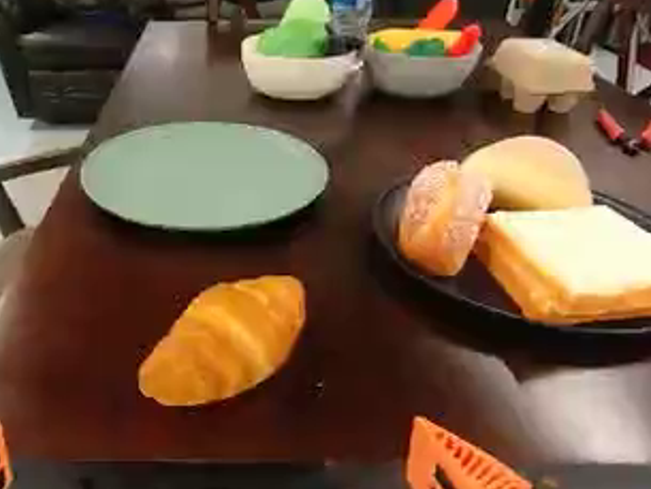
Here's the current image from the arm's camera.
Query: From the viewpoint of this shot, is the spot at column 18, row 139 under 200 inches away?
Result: yep
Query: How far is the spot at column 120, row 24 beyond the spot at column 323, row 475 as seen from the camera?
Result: 94.4 inches
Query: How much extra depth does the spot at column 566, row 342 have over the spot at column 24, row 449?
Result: 5.8 inches
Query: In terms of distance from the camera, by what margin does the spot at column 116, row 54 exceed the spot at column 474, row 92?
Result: 64.8 inches
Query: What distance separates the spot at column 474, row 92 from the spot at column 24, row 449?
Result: 32.0 inches
